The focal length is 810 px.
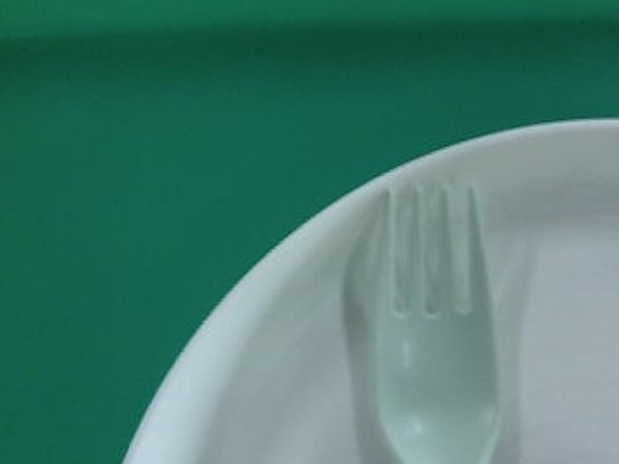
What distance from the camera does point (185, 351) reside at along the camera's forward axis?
0.494 ft

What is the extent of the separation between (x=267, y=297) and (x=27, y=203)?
0.05 metres

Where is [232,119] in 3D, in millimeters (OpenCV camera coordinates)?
(-15, -23, 167)

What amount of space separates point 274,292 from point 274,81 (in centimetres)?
4.5

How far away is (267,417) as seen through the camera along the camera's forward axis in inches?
6.00

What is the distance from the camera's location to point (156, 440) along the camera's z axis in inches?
5.81

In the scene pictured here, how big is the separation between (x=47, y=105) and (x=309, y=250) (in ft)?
0.21

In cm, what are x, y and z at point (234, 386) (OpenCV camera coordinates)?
(-1.4, 2.8, 15.1)

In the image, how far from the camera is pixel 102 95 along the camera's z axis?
17.0 cm

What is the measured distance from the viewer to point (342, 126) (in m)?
0.17

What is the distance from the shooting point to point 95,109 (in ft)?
0.56

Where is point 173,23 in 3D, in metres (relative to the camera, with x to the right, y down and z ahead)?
(-0.027, -0.042, 0.168)

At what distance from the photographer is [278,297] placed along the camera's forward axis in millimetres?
151

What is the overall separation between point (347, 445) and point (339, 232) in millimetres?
40

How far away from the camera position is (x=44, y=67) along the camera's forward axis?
0.563 ft

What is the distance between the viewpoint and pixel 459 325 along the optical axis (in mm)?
150

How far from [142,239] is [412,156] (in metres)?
0.06

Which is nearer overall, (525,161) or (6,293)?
(525,161)

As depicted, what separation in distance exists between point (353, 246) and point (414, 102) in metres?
0.03
